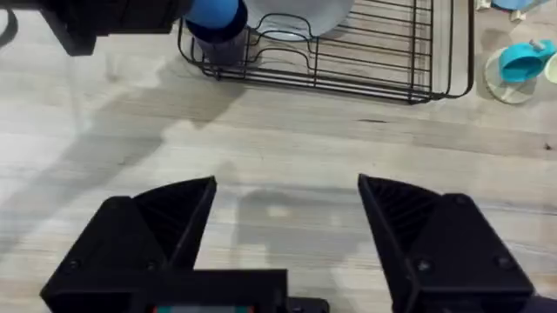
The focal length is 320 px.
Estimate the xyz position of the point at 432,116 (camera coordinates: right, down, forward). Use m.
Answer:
(0.249, -0.060, 0.530)

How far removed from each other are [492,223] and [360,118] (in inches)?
10.85

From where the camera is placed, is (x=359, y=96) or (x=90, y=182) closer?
(x=90, y=182)

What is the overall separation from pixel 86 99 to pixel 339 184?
1.317 ft

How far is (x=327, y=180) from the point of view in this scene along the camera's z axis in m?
0.496

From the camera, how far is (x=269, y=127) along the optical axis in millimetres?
496

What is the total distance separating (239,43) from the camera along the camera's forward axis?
40.6 centimetres

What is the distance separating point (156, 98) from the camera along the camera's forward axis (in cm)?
48.2

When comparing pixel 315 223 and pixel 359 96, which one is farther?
pixel 359 96

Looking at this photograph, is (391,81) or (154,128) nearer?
(154,128)

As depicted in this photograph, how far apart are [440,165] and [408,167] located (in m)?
0.056

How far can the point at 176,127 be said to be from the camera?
1.574ft

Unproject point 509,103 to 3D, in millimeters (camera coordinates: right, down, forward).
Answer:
(393, -83, 549)

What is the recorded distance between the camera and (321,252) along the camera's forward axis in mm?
482

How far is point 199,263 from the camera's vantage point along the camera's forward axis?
462mm

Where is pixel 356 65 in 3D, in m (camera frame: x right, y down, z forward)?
(0.122, -0.142, 0.523)

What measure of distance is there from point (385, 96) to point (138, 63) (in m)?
0.392

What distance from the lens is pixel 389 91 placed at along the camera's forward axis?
0.522 m

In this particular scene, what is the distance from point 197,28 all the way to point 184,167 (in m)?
0.203

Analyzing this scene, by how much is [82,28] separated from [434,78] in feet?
1.686

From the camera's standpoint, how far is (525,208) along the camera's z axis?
20.79 inches
